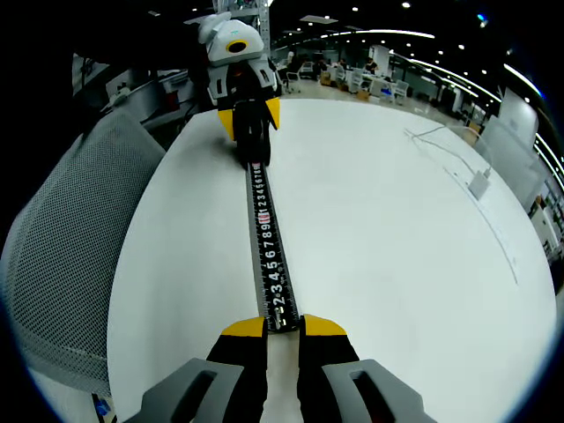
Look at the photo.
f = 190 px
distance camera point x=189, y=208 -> The camera is 0.200 metres from point x=189, y=208.
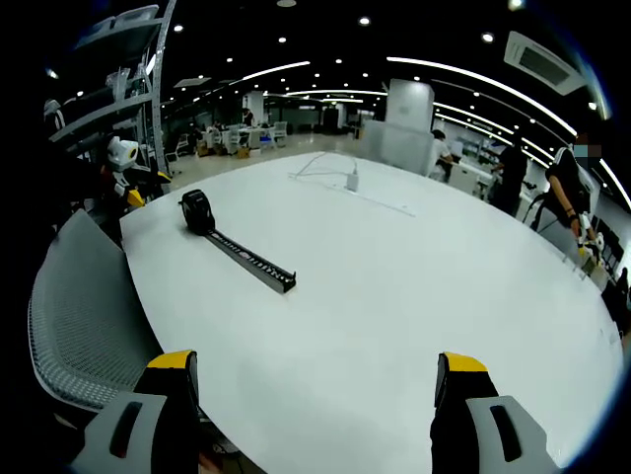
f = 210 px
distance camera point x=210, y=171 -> The camera is 3.041 metres from point x=210, y=171.
